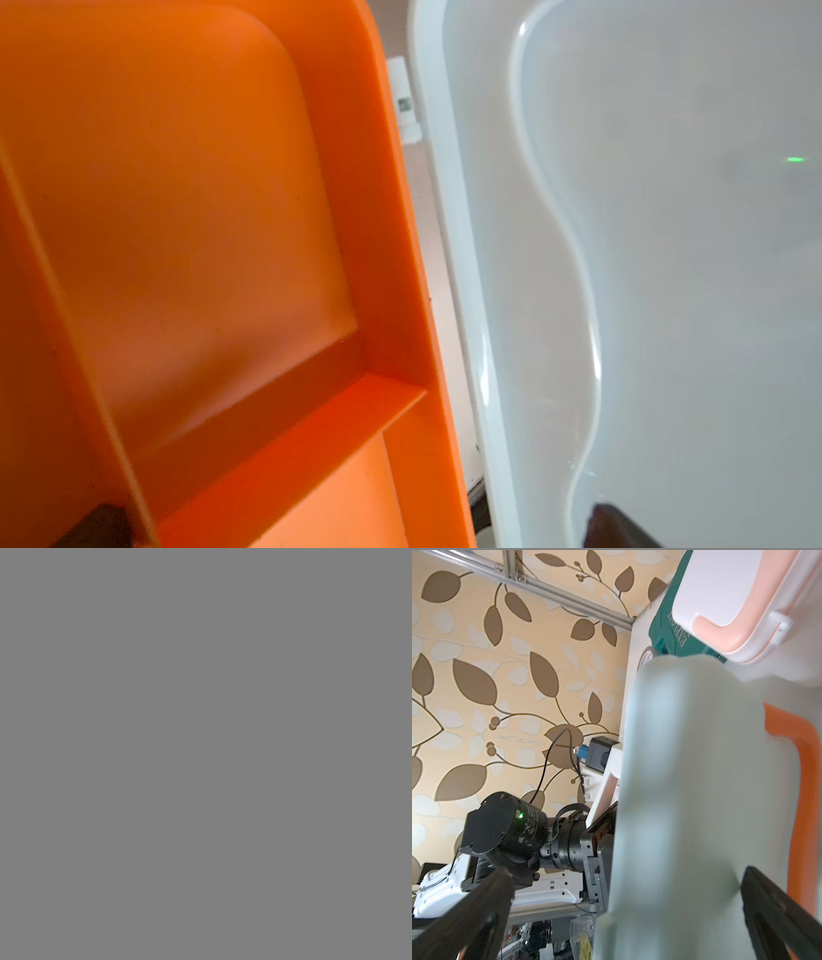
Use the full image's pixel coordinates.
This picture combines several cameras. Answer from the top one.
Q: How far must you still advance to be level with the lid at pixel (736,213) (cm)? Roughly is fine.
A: 5 cm
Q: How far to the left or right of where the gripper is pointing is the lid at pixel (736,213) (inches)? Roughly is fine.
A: right by 4 in
